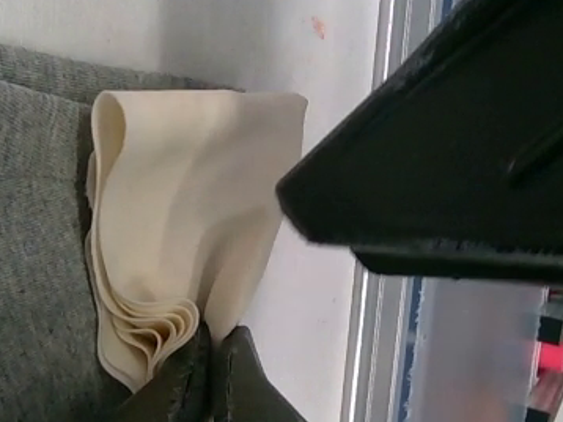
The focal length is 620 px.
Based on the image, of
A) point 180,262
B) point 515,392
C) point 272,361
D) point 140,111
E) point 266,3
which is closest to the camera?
point 140,111

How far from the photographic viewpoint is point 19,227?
0.344 ft

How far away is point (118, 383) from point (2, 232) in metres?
0.046

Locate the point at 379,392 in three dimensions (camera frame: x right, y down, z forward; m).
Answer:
(0.044, 0.082, 0.277)

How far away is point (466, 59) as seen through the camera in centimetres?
9.2

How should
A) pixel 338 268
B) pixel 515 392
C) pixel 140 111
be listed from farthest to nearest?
pixel 515 392
pixel 338 268
pixel 140 111

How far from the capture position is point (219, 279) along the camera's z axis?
0.148 metres

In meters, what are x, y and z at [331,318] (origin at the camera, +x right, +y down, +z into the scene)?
(0.018, 0.041, 0.230)

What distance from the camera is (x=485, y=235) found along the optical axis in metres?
0.087

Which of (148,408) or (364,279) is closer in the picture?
(148,408)

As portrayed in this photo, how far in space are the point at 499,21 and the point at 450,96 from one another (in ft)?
0.041

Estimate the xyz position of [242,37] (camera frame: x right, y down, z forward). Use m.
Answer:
(-0.010, -0.045, 0.159)

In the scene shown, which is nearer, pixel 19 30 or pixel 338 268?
pixel 19 30

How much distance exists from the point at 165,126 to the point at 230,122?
20 millimetres

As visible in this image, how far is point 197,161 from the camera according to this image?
136mm

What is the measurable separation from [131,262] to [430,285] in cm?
21.7

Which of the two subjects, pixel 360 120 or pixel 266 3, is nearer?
pixel 360 120

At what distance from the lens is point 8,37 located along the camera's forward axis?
0.101 meters

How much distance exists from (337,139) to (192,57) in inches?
2.30

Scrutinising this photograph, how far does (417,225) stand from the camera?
0.299ft

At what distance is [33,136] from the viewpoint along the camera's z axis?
10.5cm

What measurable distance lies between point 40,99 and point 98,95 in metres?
0.015

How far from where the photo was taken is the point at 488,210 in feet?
0.287
